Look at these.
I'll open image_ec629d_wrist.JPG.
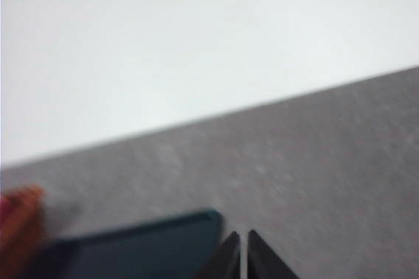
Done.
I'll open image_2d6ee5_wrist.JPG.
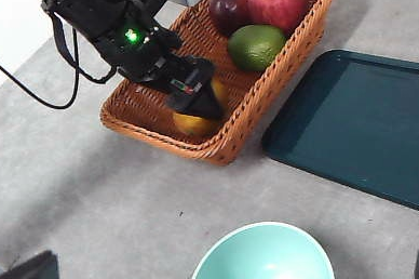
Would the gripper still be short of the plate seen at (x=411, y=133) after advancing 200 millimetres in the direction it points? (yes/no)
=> yes
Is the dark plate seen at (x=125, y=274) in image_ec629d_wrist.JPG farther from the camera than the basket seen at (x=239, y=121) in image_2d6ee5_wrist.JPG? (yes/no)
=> no
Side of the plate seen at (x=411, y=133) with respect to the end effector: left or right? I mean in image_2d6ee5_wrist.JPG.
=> right
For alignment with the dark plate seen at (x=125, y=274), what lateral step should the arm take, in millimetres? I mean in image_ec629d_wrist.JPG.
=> left: 130 millimetres
